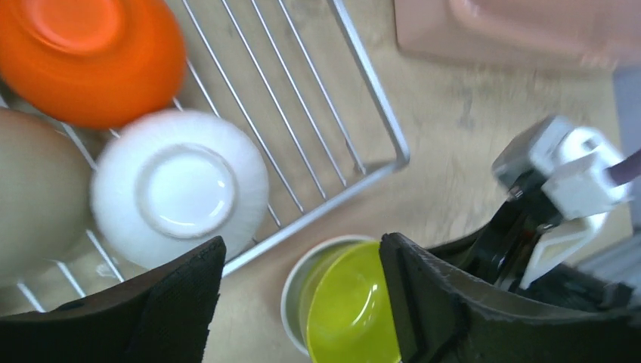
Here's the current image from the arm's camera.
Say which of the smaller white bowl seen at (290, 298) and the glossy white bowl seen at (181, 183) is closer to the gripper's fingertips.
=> the glossy white bowl
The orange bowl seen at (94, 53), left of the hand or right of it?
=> left
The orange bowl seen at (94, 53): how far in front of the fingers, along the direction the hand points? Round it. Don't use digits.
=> nine centimetres
